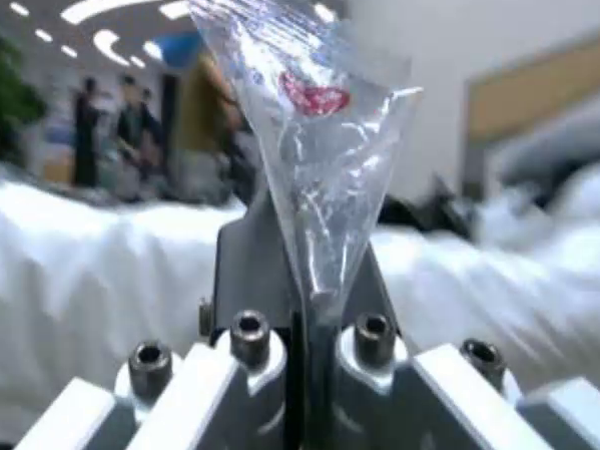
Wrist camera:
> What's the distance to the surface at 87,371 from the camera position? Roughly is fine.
53 centimeters
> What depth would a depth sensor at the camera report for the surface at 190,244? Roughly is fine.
57 centimeters
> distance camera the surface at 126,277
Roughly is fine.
55 centimeters
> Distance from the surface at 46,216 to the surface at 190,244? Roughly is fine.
17 centimeters
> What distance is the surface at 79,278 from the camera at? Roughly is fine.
54 centimeters
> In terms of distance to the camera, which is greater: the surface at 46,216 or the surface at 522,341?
the surface at 522,341
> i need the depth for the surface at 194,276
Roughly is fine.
58 centimeters
